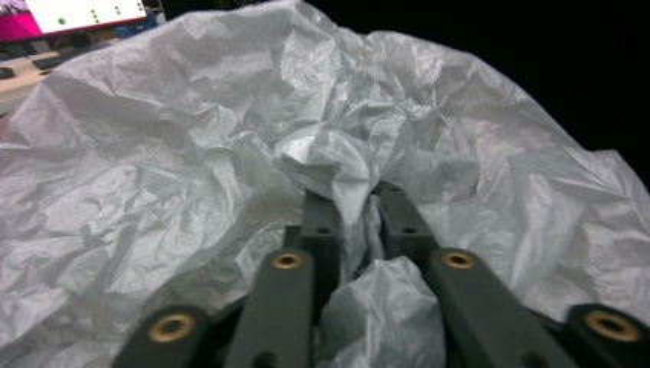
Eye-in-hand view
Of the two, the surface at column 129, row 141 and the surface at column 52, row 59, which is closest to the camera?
surface at column 129, row 141
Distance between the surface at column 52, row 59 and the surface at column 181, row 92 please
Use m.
1.671
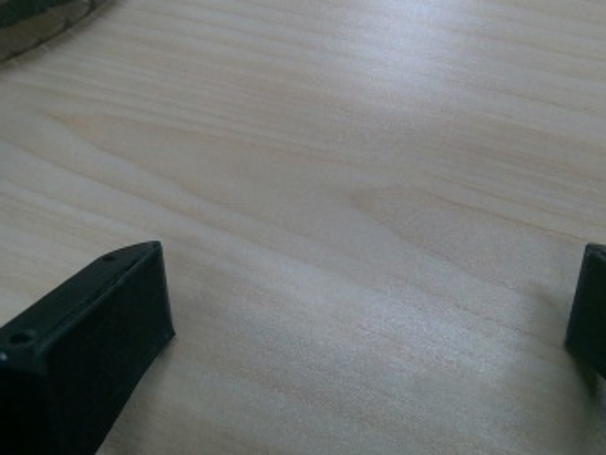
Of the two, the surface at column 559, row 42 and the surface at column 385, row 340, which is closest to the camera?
surface at column 385, row 340
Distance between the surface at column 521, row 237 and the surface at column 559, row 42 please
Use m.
0.081
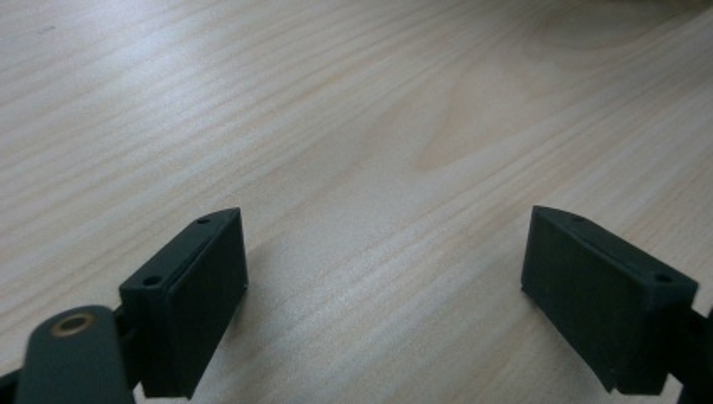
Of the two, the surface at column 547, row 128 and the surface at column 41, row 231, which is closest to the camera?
surface at column 41, row 231
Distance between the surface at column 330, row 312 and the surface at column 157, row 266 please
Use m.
0.052
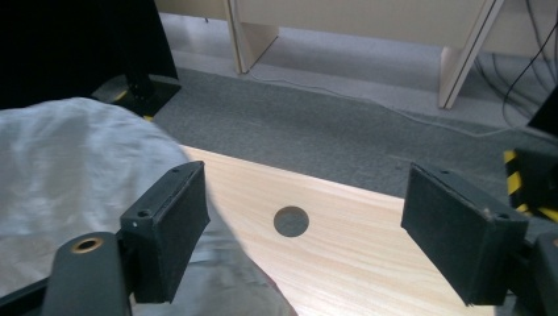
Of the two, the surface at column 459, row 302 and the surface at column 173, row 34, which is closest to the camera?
surface at column 459, row 302
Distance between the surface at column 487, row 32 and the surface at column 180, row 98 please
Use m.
1.517
